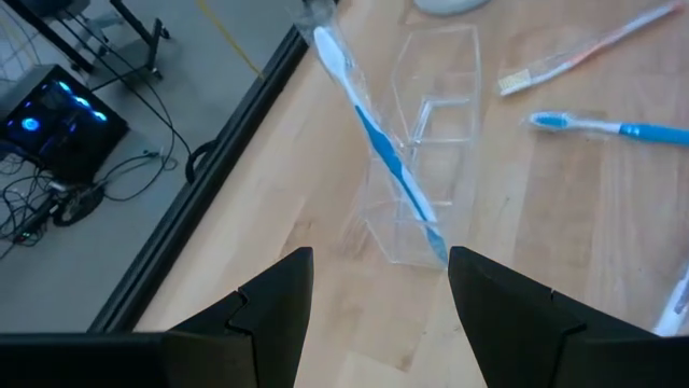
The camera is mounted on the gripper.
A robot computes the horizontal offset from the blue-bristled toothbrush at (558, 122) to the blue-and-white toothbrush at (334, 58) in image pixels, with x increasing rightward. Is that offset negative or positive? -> negative
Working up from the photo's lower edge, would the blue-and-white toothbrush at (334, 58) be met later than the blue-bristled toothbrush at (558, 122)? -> yes
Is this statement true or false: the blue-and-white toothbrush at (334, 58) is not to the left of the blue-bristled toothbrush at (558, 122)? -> false
